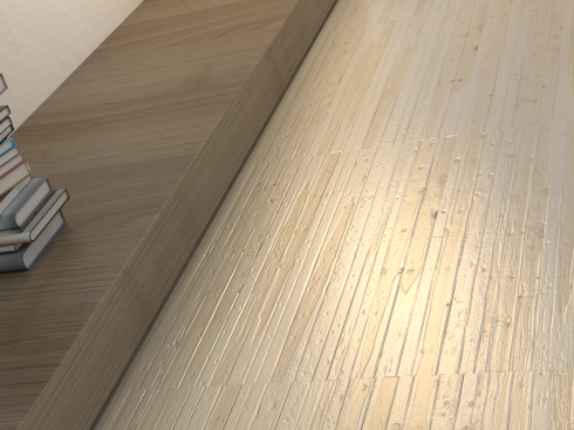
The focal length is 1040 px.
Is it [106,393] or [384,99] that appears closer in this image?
[106,393]

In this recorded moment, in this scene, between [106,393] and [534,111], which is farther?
[534,111]

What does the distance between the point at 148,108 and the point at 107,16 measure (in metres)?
0.87

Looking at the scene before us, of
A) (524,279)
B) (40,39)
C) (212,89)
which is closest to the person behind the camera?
(524,279)

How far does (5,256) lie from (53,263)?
104mm

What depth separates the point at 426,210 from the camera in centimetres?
227

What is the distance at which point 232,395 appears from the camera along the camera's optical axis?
1886mm

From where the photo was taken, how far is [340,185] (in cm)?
248

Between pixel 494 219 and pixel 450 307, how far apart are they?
302 mm

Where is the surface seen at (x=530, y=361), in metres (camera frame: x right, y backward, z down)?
(0.40, -1.75, 0.24)

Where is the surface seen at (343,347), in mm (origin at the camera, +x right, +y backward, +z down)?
(104, -1920, 244)

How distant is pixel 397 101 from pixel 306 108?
278 millimetres

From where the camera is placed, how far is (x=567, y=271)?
76.2 inches

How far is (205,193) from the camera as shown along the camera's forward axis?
2.48 metres

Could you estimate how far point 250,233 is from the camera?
94.4 inches

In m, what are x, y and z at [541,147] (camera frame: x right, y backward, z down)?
(0.57, -2.37, -0.15)

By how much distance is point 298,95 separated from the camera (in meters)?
3.05

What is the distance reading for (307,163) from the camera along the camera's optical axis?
2635 millimetres

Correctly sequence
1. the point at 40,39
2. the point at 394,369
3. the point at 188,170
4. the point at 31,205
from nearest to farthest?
the point at 394,369
the point at 31,205
the point at 188,170
the point at 40,39

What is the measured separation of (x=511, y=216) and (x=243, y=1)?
161cm

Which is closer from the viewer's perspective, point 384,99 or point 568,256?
point 568,256

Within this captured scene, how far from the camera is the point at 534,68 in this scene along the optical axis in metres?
2.75

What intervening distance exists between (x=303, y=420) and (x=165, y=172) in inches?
33.4
